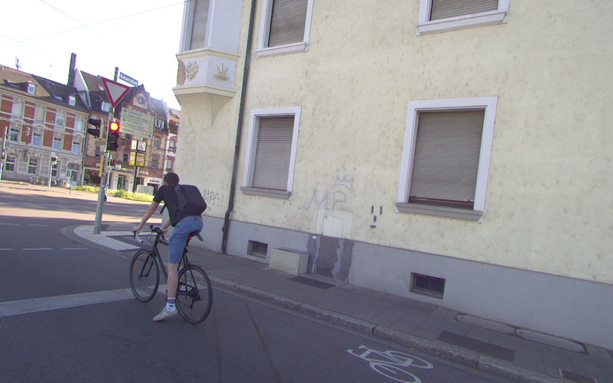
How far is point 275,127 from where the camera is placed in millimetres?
8814

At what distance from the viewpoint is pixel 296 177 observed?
813 cm

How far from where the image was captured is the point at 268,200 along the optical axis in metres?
8.52

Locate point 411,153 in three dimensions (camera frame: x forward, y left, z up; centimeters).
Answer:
(677, -201, 70)

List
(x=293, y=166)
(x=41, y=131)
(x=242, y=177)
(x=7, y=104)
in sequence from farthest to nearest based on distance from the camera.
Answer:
(x=41, y=131), (x=7, y=104), (x=242, y=177), (x=293, y=166)

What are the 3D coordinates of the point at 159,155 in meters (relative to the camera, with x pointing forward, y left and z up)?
(66.19, 27.06, 6.27)

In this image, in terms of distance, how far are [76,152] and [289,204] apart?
58.6 metres

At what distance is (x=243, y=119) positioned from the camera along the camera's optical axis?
917 cm

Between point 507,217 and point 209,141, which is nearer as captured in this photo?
point 507,217

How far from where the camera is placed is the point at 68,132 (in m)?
53.5

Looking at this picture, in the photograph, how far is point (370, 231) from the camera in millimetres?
7058

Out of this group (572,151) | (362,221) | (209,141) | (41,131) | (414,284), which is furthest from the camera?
(41,131)

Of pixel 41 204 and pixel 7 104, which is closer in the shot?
pixel 41 204

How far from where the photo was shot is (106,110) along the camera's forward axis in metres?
58.0

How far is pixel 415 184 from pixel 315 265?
8.61 feet

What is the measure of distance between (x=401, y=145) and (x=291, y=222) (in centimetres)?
293

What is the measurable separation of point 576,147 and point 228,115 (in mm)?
7516

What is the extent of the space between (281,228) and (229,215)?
5.16 ft

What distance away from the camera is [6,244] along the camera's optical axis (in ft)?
24.3

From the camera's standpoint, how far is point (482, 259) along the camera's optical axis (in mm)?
5951

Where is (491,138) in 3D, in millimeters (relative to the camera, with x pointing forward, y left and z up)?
(6067, -3168, 864)

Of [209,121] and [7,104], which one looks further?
[7,104]

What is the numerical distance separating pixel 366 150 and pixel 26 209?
14.2 metres
